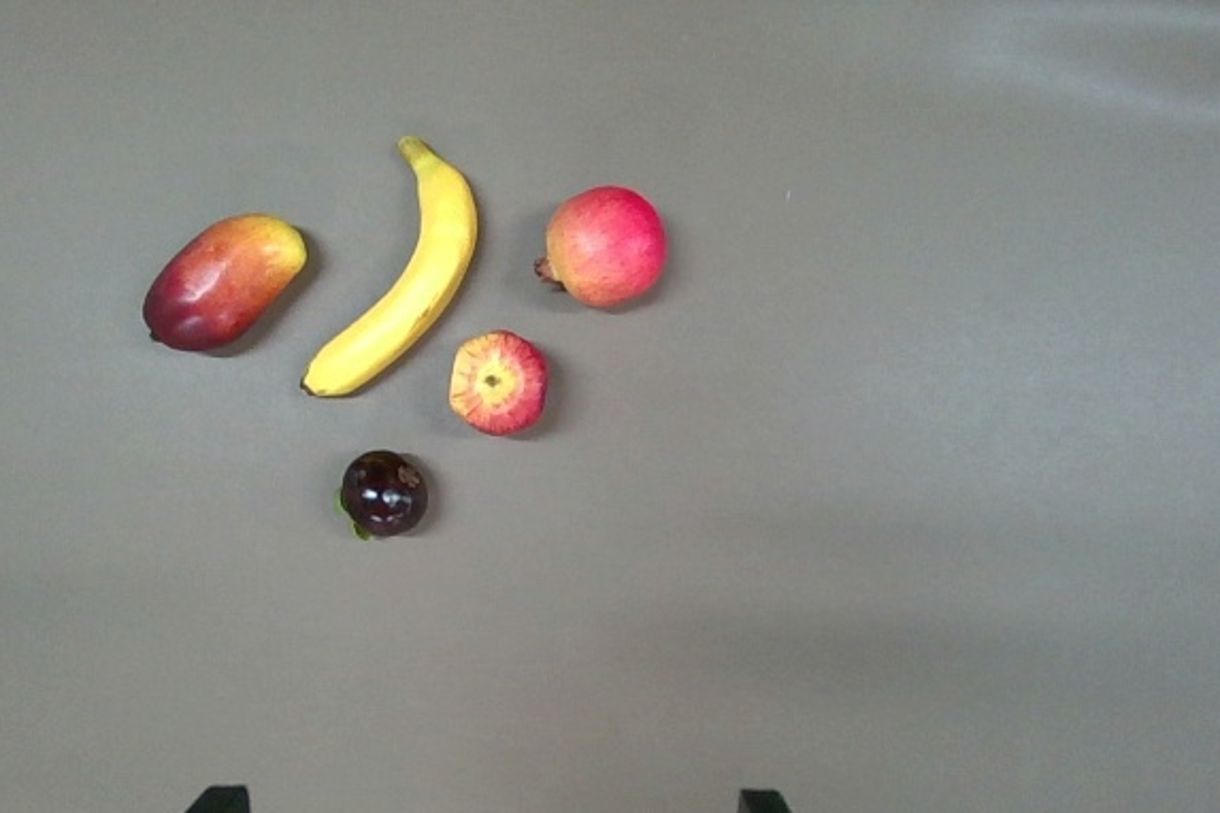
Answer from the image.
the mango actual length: 4.6 inches
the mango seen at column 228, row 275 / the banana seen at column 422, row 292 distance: 5.0 inches
